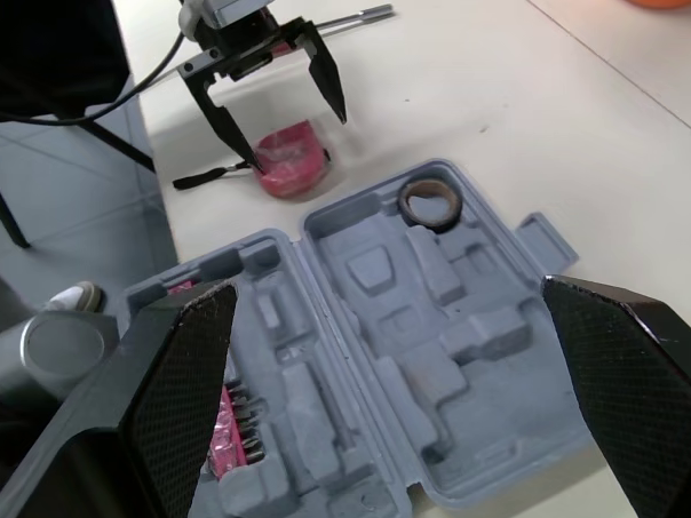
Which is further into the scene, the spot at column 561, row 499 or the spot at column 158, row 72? The spot at column 158, row 72.
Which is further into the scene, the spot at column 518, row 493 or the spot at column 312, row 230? The spot at column 312, row 230.
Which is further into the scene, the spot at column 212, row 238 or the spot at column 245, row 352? The spot at column 212, row 238.
